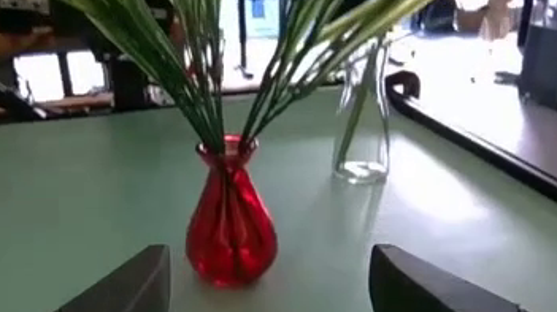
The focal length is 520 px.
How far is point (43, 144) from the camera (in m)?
0.629
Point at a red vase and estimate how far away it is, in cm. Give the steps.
Position in the image: (230, 230)
Opposite edges: (231, 135), (231, 287)
Size in pixels = 287 - 135 = 152 px
True size ≈ 10.6 cm
Distance = focal length * true size / size in pixels = 520 * 10.6 / 152 = 36.3 cm
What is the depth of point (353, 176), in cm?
51.8
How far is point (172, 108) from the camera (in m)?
0.743
